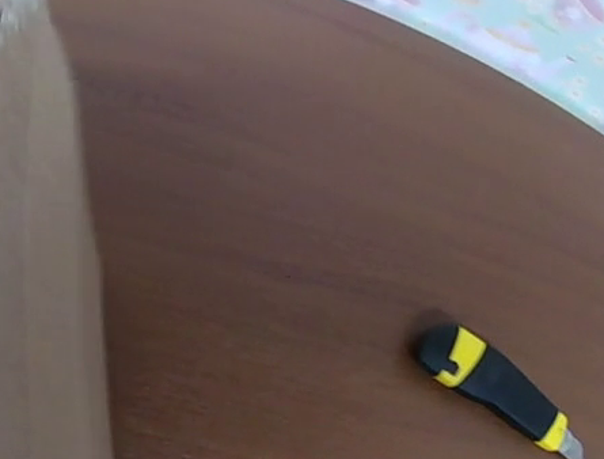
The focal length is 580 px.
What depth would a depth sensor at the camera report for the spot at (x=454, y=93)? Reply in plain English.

476 millimeters.

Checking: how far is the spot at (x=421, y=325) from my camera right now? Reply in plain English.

Roughly 370 millimeters from the viewpoint.

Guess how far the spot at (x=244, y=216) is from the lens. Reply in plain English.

It's 357 millimeters away.

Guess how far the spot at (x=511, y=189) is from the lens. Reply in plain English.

The spot at (x=511, y=189) sits about 454 millimeters away.

